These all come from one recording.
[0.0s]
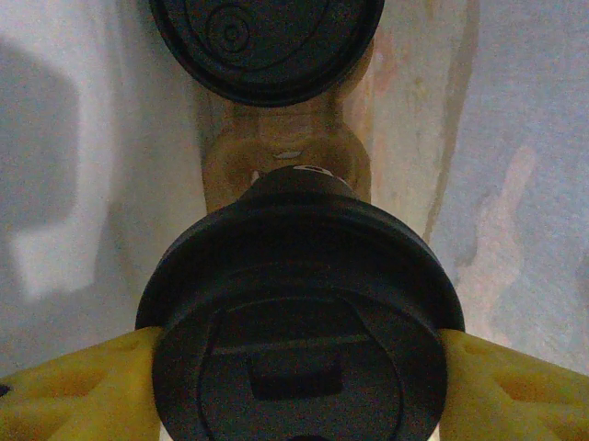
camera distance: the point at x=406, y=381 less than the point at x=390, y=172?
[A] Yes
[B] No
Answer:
A
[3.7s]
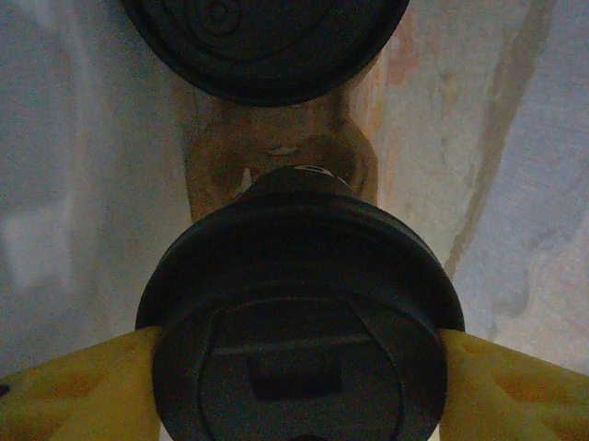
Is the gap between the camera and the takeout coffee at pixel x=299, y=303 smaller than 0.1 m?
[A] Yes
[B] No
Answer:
A
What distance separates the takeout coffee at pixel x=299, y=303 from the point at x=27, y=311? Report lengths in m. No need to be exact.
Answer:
0.06 m
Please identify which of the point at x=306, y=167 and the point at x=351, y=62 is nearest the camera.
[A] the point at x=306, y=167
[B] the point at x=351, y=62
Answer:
B
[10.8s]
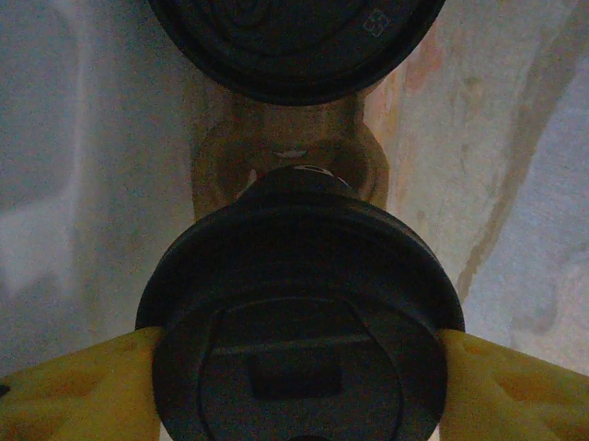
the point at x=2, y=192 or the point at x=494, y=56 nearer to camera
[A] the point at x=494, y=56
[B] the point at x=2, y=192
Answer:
B
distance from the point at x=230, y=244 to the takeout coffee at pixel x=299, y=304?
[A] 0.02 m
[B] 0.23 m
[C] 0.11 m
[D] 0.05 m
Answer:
A
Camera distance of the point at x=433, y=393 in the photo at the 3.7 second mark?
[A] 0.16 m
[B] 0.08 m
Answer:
B
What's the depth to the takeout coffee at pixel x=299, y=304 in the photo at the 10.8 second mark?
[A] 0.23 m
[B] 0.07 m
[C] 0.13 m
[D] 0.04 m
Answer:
B
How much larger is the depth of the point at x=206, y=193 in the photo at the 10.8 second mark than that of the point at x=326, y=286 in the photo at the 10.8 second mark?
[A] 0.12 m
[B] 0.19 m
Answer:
A
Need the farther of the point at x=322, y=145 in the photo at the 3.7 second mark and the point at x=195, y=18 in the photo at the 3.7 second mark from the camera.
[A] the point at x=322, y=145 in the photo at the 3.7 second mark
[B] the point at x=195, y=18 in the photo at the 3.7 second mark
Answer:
A
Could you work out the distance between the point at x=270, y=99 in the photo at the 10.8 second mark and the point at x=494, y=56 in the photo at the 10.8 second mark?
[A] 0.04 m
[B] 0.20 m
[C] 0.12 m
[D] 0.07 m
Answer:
D
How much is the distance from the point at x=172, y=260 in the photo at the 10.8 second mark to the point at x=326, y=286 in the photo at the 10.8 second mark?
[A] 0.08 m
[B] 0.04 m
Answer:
B
